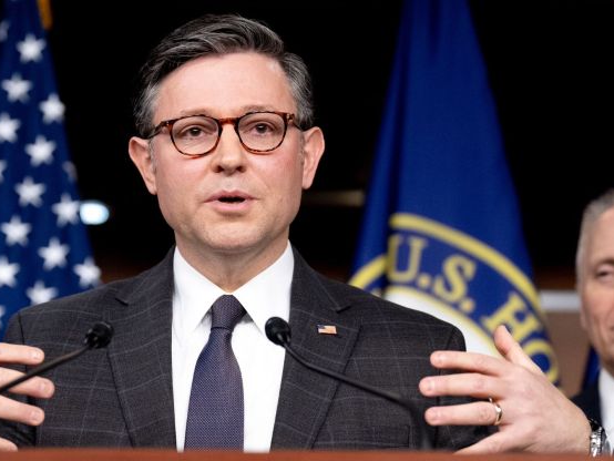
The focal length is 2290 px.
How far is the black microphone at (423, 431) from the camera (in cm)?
325.2
